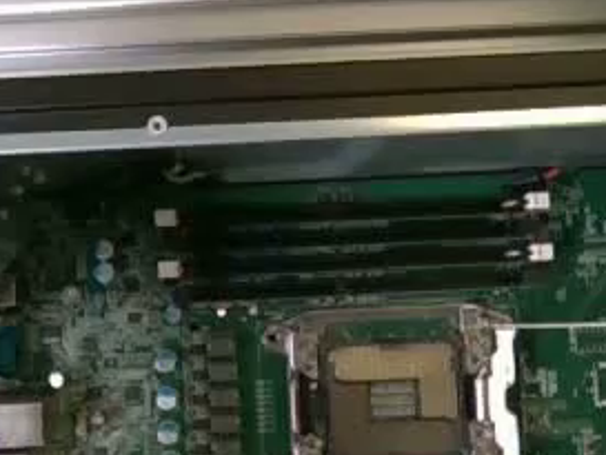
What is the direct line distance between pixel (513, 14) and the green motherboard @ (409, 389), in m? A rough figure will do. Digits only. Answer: 0.17
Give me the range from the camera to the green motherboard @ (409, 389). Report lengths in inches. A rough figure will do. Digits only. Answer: 14
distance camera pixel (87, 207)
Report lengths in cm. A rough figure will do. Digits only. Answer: 35
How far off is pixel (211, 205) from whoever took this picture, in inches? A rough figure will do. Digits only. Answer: 14
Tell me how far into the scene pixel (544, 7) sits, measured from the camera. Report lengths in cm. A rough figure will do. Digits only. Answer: 40
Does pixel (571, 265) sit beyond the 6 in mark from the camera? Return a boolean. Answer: True
